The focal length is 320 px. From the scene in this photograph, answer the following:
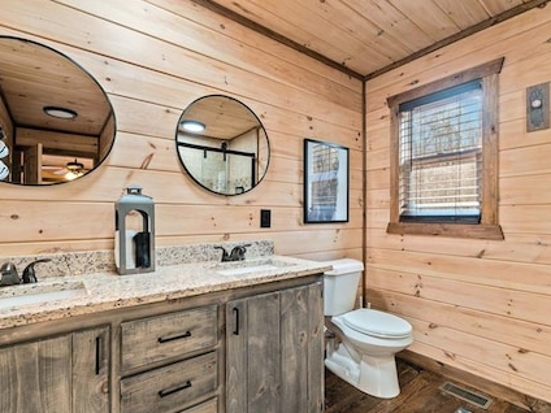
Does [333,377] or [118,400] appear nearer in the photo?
[118,400]

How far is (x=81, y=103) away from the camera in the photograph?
1.62 metres

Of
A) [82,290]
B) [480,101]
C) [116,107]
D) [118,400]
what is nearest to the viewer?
[118,400]

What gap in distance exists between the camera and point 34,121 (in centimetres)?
155

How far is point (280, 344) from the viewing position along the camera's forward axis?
1510 mm

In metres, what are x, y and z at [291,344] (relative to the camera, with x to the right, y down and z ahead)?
(0.09, 0.68, 1.55)

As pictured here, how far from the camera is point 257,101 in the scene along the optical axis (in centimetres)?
216

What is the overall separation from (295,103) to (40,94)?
4.80 feet

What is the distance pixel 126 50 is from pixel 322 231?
169cm

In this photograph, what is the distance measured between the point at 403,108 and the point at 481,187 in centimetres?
90

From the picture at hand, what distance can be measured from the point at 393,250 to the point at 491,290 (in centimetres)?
77

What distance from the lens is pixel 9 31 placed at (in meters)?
1.47

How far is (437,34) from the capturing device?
2149 millimetres

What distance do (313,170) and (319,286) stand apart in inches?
40.5

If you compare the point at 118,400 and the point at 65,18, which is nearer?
the point at 118,400

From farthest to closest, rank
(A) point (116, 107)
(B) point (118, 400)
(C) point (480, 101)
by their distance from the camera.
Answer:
1. (C) point (480, 101)
2. (A) point (116, 107)
3. (B) point (118, 400)

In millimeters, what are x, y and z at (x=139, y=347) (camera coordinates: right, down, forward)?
(-473, 505, 1178)

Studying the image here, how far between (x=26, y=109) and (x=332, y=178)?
73.3 inches

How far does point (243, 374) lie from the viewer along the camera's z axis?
140 cm

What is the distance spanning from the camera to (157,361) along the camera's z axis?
3.98ft

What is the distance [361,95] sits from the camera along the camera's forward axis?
2.81 metres

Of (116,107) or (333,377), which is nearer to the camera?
(116,107)

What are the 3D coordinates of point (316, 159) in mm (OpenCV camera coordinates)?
(337, -366, 2449)
